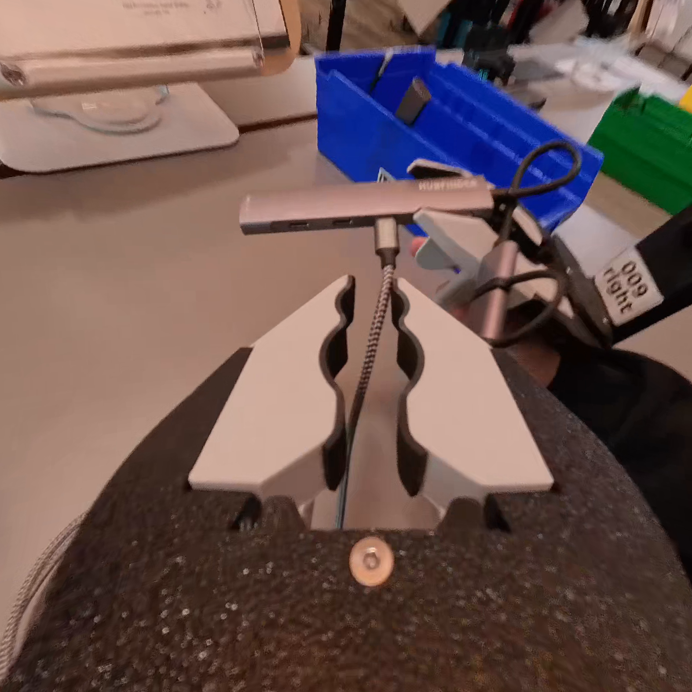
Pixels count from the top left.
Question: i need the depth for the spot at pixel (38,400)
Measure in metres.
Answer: 0.24 m

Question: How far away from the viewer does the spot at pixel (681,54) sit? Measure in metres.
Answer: 3.36 m

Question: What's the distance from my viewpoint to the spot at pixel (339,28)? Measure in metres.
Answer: 1.98 m

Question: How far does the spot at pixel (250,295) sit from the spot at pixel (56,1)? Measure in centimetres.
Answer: 24 cm

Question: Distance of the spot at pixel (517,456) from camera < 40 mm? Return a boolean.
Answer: false

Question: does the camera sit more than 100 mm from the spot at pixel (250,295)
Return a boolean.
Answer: true

